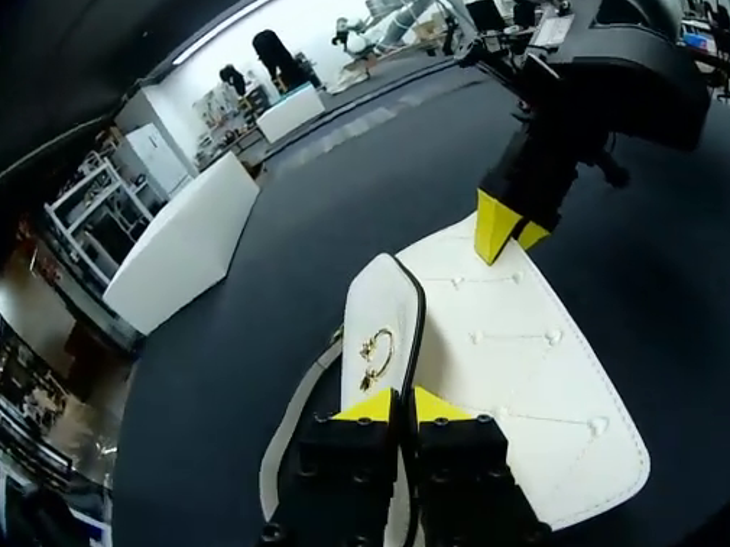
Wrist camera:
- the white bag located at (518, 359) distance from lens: 130 millimetres
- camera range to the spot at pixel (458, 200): 345 millimetres
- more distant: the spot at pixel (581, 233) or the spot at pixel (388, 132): the spot at pixel (388, 132)
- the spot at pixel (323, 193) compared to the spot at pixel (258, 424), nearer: the spot at pixel (258, 424)
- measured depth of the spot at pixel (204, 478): 239 millimetres
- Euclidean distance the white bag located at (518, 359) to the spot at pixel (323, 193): 494 millimetres
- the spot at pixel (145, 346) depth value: 549 millimetres
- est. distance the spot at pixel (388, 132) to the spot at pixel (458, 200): 391 millimetres
